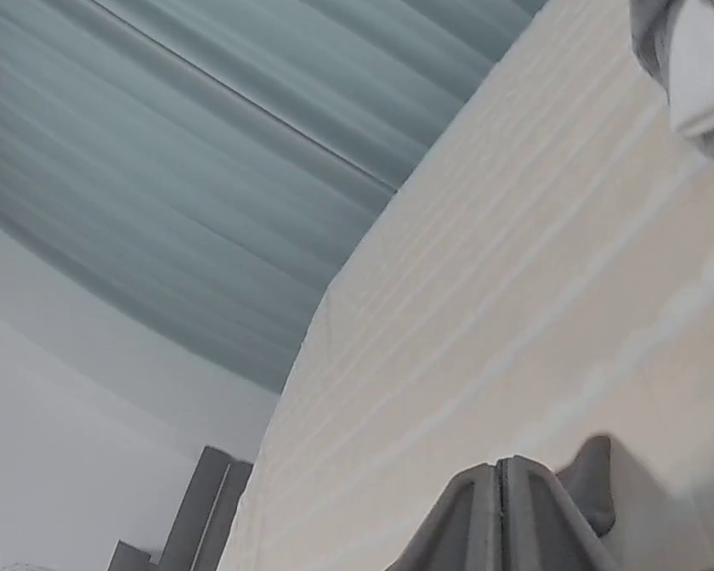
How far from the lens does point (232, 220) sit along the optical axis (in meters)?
1.917

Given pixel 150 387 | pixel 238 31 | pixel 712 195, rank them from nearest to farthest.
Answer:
pixel 712 195, pixel 238 31, pixel 150 387

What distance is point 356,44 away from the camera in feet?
4.397

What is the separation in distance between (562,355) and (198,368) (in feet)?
8.482

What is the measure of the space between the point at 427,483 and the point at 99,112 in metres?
1.985

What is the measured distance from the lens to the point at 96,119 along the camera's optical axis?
1738mm

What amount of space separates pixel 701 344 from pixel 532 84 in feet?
1.808

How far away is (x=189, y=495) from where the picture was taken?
2.142m

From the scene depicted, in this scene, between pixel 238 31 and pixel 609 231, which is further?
pixel 238 31

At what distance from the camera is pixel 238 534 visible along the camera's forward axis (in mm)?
931

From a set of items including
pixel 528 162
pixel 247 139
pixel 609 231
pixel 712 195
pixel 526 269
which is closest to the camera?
pixel 712 195

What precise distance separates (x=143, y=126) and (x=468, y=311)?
1.773 metres

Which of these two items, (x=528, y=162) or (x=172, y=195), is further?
(x=172, y=195)

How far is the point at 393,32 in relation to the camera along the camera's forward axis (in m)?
1.287

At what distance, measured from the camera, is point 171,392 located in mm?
2419

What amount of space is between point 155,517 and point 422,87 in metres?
2.337

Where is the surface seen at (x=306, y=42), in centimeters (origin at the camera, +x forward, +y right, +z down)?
(137.6, -20.3, -79.3)

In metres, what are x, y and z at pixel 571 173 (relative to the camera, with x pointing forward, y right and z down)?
(0.328, 0.176, -0.093)

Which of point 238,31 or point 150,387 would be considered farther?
point 150,387

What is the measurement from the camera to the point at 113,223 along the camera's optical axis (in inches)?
82.64

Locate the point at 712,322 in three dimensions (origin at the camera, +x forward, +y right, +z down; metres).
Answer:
(0.145, 0.146, 0.019)

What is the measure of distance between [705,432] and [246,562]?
2.778 feet

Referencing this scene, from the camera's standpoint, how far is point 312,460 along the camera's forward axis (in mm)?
669
